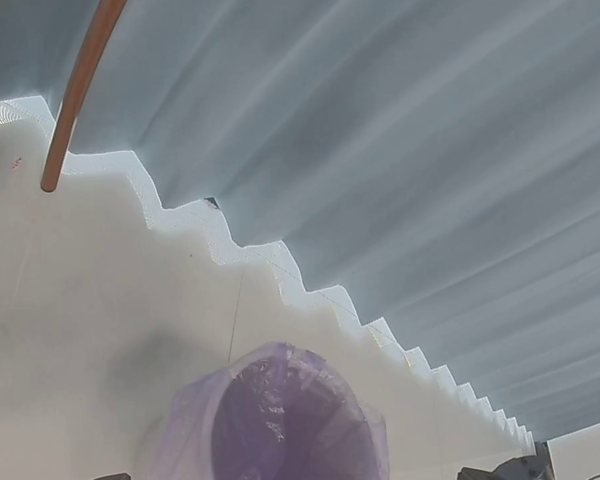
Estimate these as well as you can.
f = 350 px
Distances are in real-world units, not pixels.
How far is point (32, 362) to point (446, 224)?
About 80.8 cm
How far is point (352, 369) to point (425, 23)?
About 74.3 cm
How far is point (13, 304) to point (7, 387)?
About 11.5 cm
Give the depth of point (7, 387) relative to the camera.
About 32.1 cm
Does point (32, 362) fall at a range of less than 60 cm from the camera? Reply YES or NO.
YES
